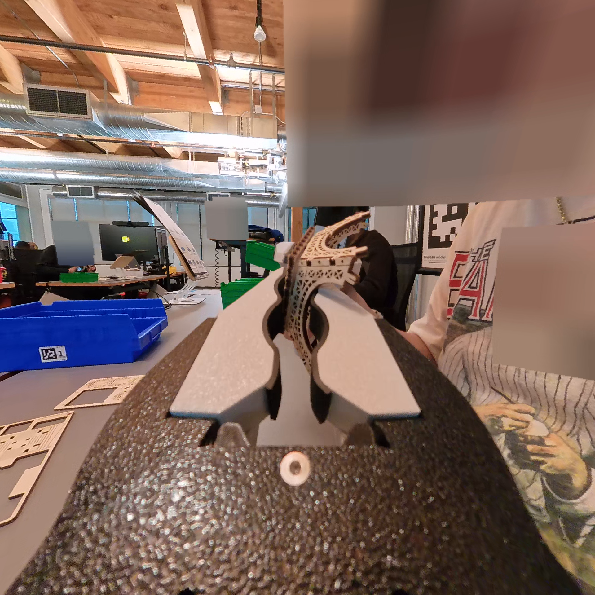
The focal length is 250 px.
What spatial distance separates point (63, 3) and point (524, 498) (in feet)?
14.13

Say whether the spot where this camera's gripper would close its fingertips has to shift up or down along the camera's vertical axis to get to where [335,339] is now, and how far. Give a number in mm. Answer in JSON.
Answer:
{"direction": "down", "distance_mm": 29}

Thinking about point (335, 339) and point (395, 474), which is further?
point (335, 339)

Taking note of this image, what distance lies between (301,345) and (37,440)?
1.187 ft

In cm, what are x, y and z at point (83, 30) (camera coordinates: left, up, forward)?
(222.1, 277.5, 259.5)

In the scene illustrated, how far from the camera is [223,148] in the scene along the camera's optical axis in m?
4.53

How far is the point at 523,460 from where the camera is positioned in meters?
0.19

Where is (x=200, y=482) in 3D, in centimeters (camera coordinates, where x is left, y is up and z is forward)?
(1.9, -3.6, 4.8)

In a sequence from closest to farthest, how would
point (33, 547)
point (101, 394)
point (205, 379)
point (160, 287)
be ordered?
1. point (205, 379)
2. point (33, 547)
3. point (101, 394)
4. point (160, 287)

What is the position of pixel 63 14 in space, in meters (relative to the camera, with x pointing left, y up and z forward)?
(2.190, 2.651, 2.336)

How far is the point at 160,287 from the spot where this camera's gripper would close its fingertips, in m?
4.50

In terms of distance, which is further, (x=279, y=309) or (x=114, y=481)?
(x=279, y=309)

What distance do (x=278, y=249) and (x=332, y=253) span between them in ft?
0.30

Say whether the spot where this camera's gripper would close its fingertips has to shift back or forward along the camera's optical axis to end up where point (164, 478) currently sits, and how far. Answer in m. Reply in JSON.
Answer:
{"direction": "back", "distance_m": 0.104}

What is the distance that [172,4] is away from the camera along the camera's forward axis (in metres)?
2.47

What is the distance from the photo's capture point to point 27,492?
21.8cm

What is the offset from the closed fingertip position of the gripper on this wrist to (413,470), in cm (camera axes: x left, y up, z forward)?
(-2.3, -4.9, -10.3)

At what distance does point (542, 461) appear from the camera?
0.609 ft

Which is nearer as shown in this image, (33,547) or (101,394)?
(33,547)

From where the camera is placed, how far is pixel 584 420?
0.583 ft

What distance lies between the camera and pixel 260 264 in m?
0.31

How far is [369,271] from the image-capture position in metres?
1.07

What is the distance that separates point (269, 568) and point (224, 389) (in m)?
0.04

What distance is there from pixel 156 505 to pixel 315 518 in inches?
1.12

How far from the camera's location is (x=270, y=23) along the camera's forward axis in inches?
105.46

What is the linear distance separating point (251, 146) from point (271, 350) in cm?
426.3

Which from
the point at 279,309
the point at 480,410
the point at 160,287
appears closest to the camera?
the point at 279,309
